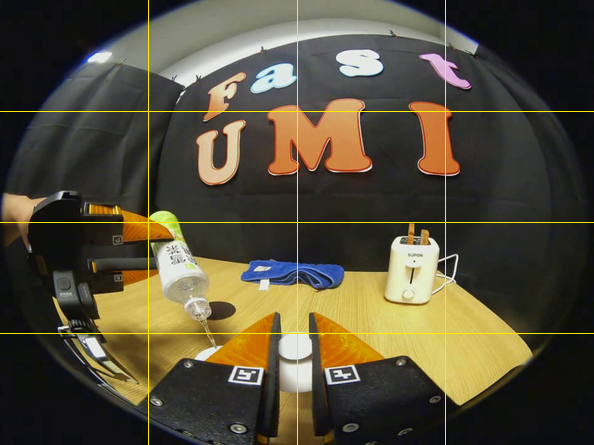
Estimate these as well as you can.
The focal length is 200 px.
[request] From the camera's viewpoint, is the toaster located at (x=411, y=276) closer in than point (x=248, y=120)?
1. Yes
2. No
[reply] 1.
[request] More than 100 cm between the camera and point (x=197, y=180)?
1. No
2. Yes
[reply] 1.
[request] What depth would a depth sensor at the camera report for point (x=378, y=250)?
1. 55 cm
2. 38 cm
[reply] 1.
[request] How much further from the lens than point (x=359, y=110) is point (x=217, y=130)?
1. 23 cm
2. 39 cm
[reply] 1.
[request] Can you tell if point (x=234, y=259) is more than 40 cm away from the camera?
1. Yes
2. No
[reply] 1.
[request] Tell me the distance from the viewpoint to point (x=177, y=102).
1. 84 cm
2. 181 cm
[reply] 1.
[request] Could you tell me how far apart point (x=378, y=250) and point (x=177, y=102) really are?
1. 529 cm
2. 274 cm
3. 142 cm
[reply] 3.
